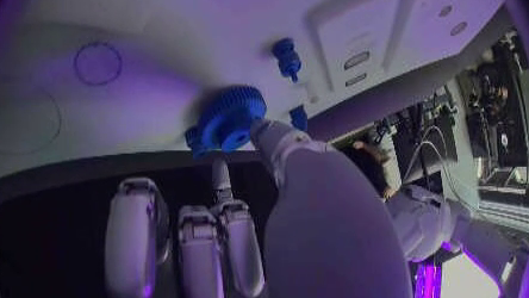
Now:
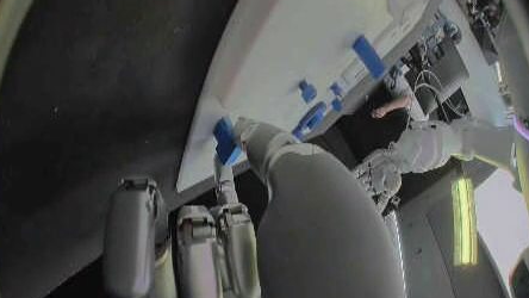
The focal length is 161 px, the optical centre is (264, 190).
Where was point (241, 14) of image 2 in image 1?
out of view
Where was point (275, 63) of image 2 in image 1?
out of view
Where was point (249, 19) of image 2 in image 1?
out of view
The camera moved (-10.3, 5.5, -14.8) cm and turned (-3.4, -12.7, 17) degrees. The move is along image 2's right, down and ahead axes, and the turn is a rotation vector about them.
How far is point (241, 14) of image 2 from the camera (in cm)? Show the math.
Same point in image 1: out of view, so can't triangulate
Depth: about 6.1 cm
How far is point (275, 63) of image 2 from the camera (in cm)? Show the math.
Same point in image 1: out of view, so can't triangulate
Depth: about 8.7 cm
